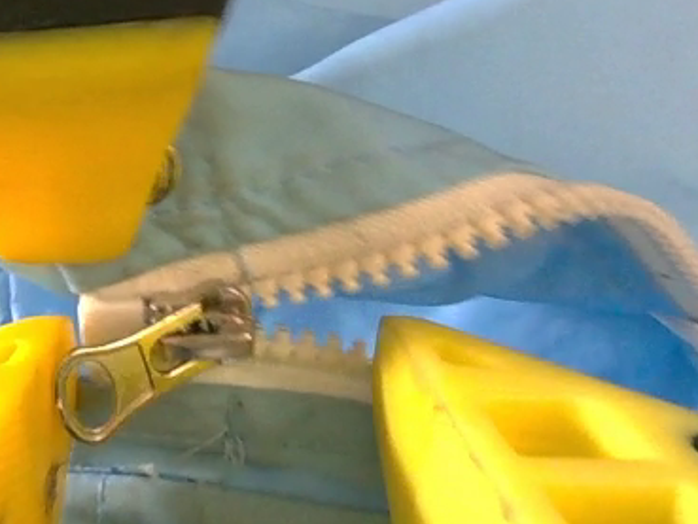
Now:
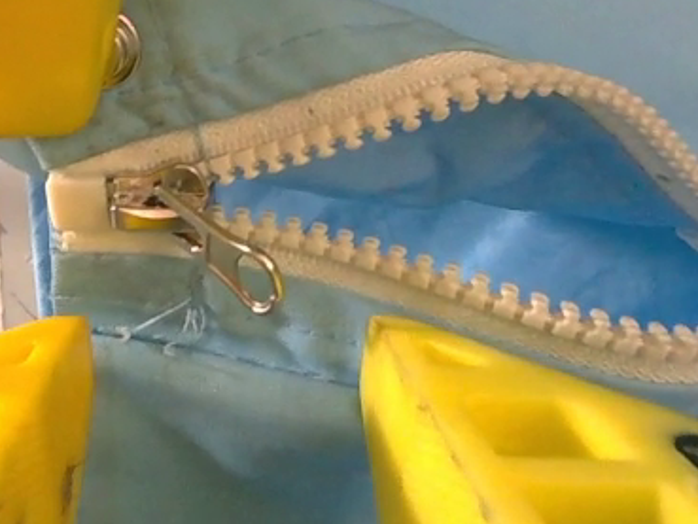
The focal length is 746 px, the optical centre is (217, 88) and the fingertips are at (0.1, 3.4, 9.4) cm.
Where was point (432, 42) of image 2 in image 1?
[478, 165]
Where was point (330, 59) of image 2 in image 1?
[379, 183]
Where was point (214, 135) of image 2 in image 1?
[256, 256]
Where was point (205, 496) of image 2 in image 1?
out of view
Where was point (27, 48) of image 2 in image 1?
[71, 189]
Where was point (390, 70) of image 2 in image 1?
[439, 195]
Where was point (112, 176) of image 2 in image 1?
[148, 299]
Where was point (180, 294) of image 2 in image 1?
[216, 424]
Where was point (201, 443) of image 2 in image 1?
out of view
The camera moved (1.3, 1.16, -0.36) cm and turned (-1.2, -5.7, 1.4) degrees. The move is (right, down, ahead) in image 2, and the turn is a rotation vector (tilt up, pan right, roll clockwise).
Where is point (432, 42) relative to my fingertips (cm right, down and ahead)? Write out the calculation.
Same point in image 1: (478, 165)
Lens distortion: small
With the camera's turn undone = (478, 165) rotated by (1.2, 5.7, -1.4) degrees = (566, 145)
Parallax in x = 566 - 432 = 134 px
Pixels from centre = 566 - 217 = 349 px
Depth = (focal length * move right - pixels from centre * move ahead) / parallax = (746 * 1.3 - 349 * (-0.36)) / 134 = (969.8 - (-125.64)) / 134 = 1095.44 / 134 = 8.2 cm
Right of the camera = (x - centre x) * depth / focal length = (432 - 217) * 8.2 / 746 = 2.4 cm
Down from the camera = (y - centre y) * depth / focal length = (42 - 88) * 8.2 / 746 = -0.5 cm
From the fingertips = (right, down, depth) - fingertips = (2.4, -0.5, 8.2) - (0.1, 3.4, 9.4) = (2.3, -3.9, -1.2) cm
Between the fingers? no
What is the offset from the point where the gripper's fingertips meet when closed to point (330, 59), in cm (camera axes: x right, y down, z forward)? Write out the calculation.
Same point in image 1: (379, 183)
Lens distortion: small
With the camera's turn undone = (379, 183) rotated by (1.2, 5.7, -1.4) degrees = (460, 165)
Parallax in x = 460 - 330 = 130 px
Pixels from centre = 460 - 217 = 243 px
Depth = (focal length * move right - pixels from centre * move ahead) / parallax = (746 * 1.3 - 243 * (-0.36)) / 130 = (969.8 - (-87.48)) / 130 = 1057.28 / 130 = 8.1 cm
Right of the camera = (x - centre x) * depth / focal length = (330 - 217) * 8.1 / 746 = 1.2 cm
Down from the camera = (y - centre y) * depth / focal length = (59 - 88) * 8.1 / 746 = -0.3 cm
From the fingertips = (right, down, depth) - fingertips = (1.2, -0.3, 8.1) - (0.1, 3.4, 9.4) = (1.1, -3.7, -1.3) cm
Between the fingers? no
